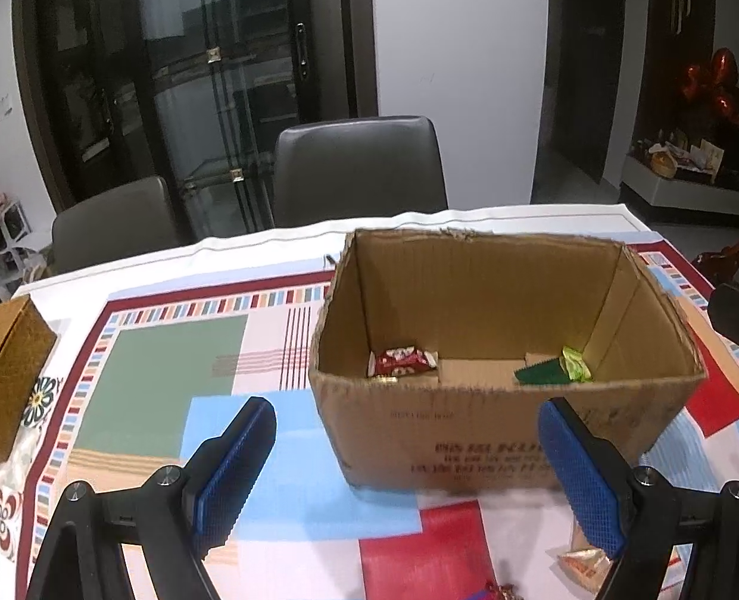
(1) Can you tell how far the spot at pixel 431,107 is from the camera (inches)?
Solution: 44.0 in, roughly.
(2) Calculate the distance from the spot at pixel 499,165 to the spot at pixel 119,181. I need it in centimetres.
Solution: Approximately 166.8 cm.
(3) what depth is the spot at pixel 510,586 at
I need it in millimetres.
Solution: 184 mm or so.
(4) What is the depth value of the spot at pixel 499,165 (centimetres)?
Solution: About 126.1 cm.
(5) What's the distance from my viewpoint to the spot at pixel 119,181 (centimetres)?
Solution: The depth is 135.3 cm.
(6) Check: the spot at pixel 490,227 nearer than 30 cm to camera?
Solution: no
